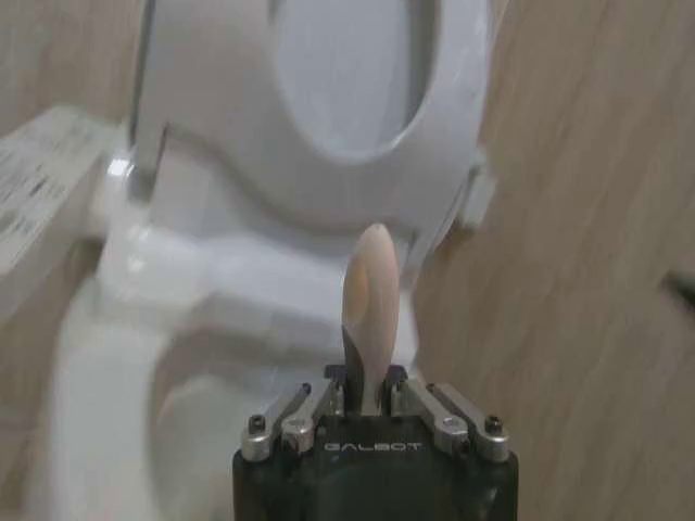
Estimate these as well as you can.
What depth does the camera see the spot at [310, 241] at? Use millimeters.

459 mm

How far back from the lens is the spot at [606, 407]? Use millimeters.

485 mm

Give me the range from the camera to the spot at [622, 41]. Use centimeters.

56.7 cm

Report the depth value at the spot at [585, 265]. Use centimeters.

54.7 cm

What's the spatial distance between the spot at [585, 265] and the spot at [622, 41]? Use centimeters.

28.6 cm

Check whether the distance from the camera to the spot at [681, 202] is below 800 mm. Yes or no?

yes

